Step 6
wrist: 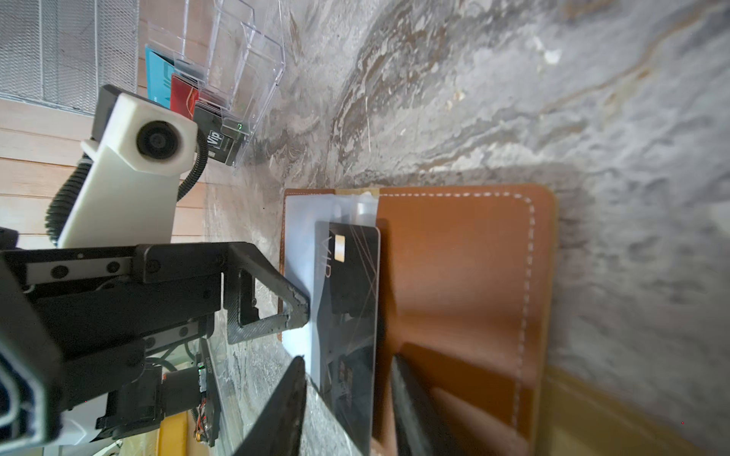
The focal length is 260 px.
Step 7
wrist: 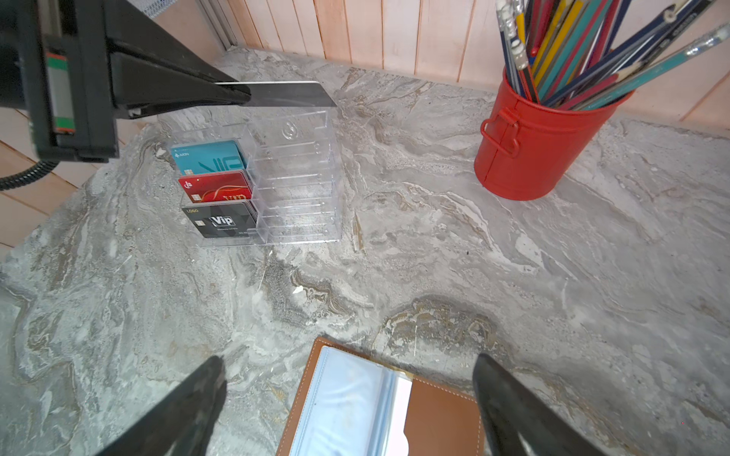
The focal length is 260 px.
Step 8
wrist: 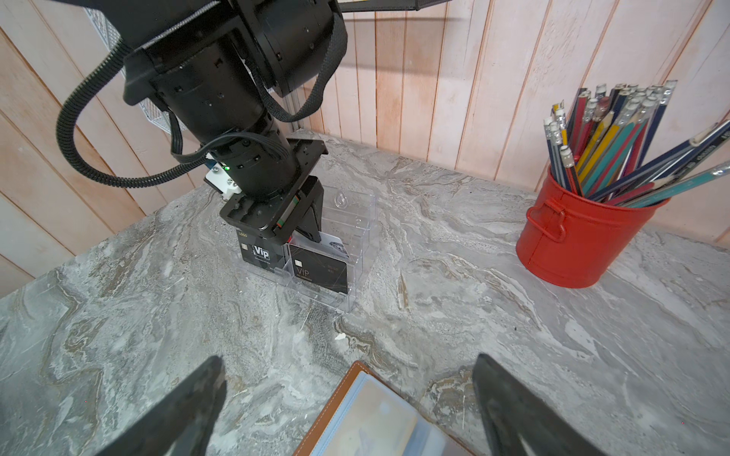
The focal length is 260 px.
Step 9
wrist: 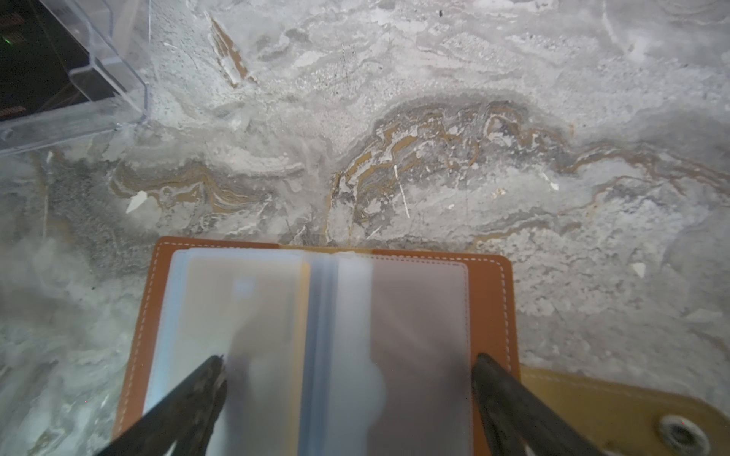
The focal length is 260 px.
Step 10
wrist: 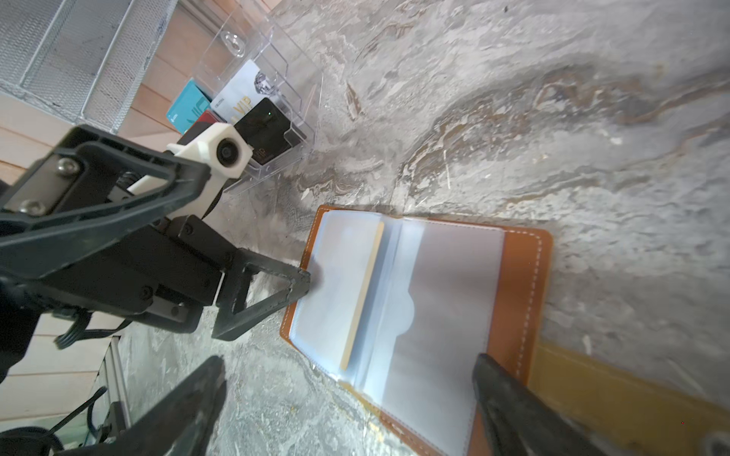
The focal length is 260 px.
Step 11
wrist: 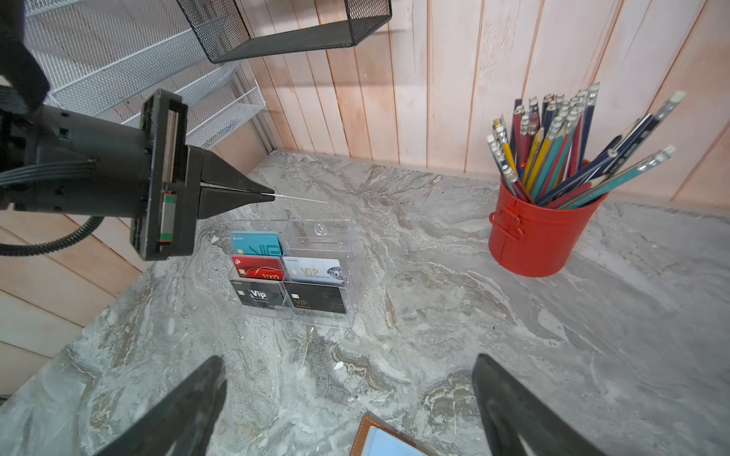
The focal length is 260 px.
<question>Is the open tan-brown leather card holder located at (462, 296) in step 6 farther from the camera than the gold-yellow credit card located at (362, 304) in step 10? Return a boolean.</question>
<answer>false</answer>
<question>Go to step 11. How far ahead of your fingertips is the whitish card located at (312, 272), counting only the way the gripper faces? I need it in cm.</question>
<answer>23.3</answer>
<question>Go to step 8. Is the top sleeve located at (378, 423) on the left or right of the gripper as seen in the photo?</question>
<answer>right</answer>
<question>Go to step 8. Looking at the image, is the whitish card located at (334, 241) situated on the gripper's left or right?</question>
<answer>left</answer>
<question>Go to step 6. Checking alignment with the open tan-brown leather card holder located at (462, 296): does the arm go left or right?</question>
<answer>right</answer>
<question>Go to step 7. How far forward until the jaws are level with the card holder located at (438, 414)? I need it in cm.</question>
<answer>5.7</answer>
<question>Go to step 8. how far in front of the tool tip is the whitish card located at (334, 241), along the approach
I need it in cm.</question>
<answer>19.8</answer>
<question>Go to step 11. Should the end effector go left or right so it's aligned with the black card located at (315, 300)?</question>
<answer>left</answer>
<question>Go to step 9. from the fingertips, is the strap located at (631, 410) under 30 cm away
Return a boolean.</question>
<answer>true</answer>
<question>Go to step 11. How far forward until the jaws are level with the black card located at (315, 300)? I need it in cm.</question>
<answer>21.9</answer>
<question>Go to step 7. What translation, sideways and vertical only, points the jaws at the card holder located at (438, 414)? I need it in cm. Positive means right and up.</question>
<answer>[+7.6, -13.5]</answer>
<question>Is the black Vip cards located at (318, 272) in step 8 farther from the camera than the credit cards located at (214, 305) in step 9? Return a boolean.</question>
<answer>true</answer>
